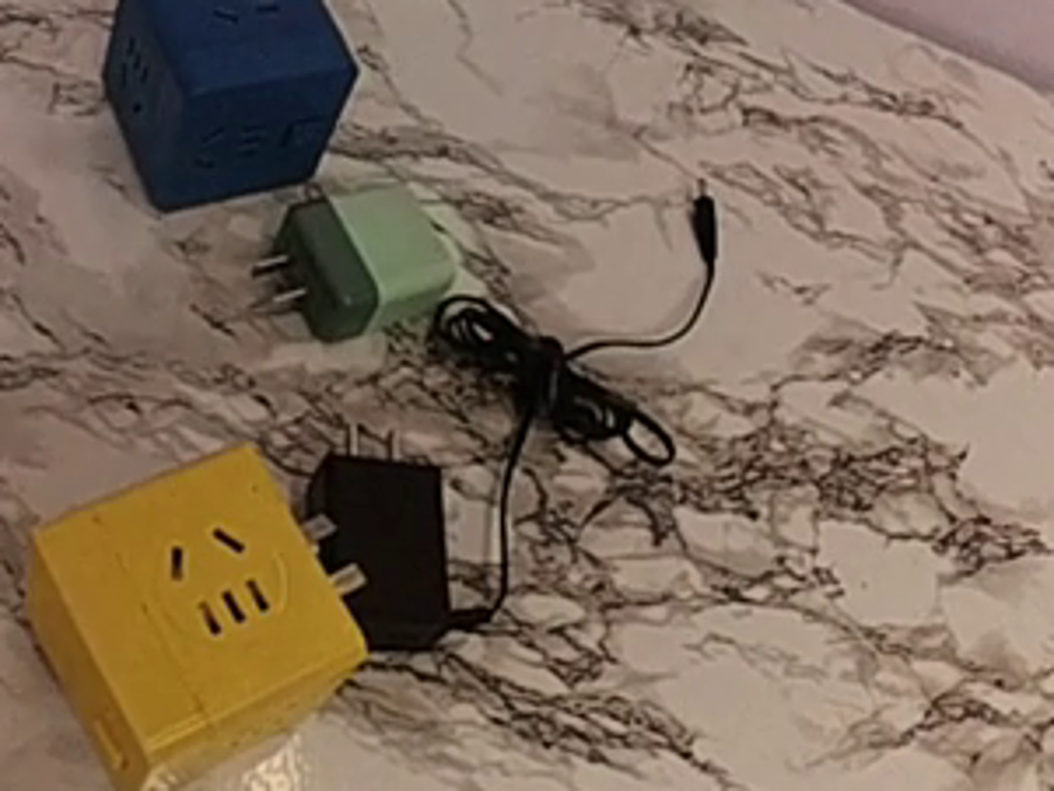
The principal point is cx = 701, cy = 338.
Q1. What is the 3D position of the black plug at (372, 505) relative to the camera, given as x, y, z in centimetres with axes x right, y down, z forward?
A1. (-8.9, 4.5, 31.0)

Q2. Please state where the green adapter is relative to the camera as three numbers (x, y, z) in centimetres, using axes x right, y down, z forward.
A2. (-10.2, -2.2, 34.9)

